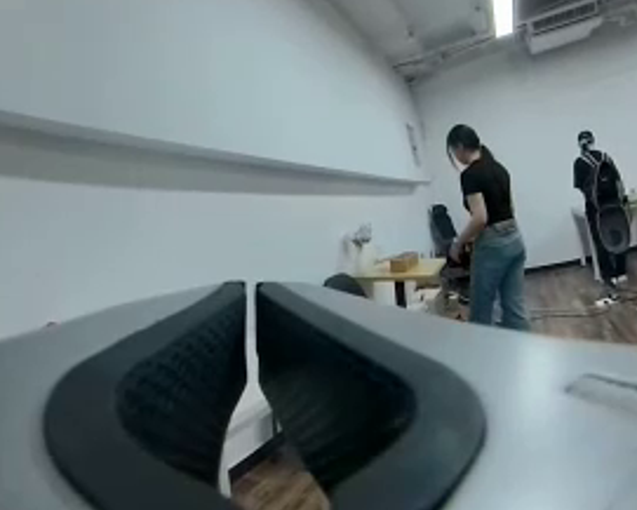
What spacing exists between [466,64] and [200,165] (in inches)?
198.36

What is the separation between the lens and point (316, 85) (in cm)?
224.8

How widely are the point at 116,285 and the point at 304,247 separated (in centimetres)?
127.8

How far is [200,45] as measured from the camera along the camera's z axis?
4.179 ft

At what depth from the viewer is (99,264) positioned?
1098mm

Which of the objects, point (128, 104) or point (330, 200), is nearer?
point (128, 104)

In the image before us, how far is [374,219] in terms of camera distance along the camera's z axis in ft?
11.19

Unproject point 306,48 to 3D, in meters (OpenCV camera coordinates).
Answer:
(-0.045, -1.419, 2.182)

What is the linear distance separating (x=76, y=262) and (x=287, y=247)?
1.25 m

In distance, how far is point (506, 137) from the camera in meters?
4.82

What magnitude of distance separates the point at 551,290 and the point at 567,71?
9.957 ft

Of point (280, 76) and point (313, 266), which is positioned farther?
point (313, 266)

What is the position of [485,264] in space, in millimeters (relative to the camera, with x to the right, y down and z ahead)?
(1013, 100, 2219)

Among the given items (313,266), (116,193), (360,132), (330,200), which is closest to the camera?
(116,193)

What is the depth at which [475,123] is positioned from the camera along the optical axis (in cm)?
497.2

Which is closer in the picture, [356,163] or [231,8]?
[231,8]

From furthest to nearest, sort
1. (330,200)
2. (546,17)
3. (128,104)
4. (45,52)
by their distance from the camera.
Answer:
(546,17) → (330,200) → (128,104) → (45,52)

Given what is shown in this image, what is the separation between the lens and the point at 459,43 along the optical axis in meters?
4.07

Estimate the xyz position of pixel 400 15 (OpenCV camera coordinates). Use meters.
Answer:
(0.985, -2.428, 3.156)

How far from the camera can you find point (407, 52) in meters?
4.12

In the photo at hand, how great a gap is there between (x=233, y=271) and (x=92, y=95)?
1037 millimetres

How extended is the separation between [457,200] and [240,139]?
4513mm

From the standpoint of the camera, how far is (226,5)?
143.2cm
